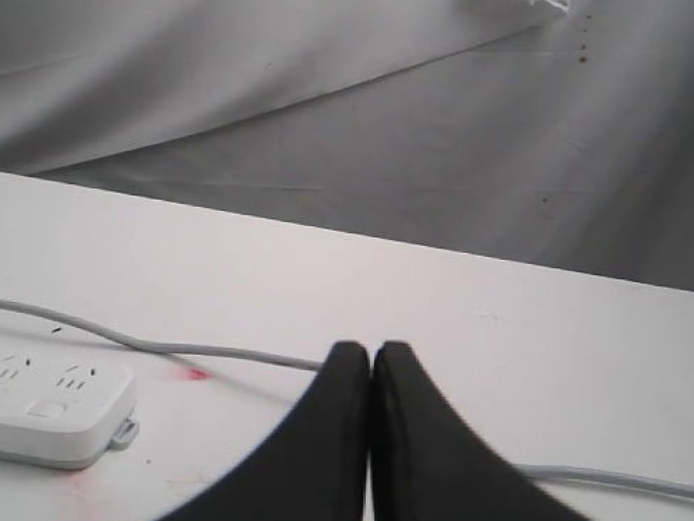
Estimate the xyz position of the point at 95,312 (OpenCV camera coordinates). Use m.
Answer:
(-0.199, 0.041, 0.554)

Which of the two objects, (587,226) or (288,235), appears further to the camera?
(587,226)

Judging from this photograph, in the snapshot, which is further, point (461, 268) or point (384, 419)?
point (461, 268)

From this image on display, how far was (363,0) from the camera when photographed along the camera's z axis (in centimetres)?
114.4

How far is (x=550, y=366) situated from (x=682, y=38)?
0.82 meters

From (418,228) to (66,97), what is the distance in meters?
0.69

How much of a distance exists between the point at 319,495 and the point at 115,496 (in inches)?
13.93

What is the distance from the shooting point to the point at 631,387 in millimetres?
530

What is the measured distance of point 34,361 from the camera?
44.0 cm

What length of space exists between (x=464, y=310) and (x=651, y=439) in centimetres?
18.7

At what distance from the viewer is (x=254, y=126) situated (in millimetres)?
1271

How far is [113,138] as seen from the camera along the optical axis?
1.31m

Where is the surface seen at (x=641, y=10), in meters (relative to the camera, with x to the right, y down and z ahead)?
(0.478, -0.406, 1.101)

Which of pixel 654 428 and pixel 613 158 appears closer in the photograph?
pixel 654 428

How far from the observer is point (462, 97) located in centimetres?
119.5

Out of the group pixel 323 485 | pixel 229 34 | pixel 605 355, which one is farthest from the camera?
pixel 229 34

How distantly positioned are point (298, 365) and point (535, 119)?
2.777ft

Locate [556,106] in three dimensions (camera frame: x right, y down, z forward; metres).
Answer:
(0.364, -0.267, 1.184)

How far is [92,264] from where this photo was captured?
0.63 metres

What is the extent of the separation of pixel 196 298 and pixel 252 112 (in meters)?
0.74

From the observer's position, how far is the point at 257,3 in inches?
45.97

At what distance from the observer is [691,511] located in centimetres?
41.7

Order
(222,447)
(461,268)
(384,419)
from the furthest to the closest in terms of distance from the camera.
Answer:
(461,268) > (222,447) > (384,419)
